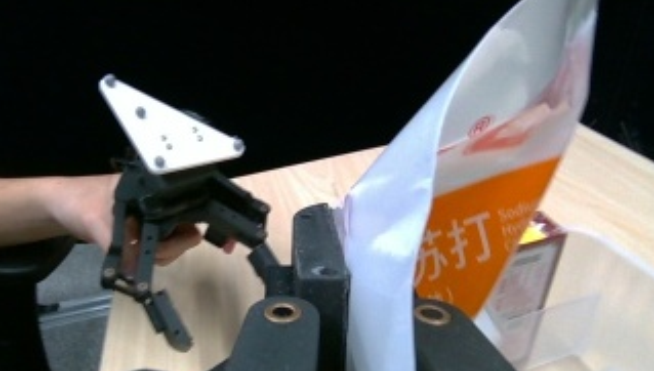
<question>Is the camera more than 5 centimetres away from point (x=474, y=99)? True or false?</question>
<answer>true</answer>
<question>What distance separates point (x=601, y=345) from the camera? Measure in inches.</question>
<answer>12.2 inches</answer>
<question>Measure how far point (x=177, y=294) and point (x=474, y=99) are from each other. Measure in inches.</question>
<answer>14.8 inches</answer>
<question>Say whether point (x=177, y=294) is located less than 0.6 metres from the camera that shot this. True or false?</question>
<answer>true</answer>
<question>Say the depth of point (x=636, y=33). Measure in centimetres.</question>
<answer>132.1 centimetres</answer>
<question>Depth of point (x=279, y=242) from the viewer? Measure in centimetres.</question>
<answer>45.8 centimetres</answer>
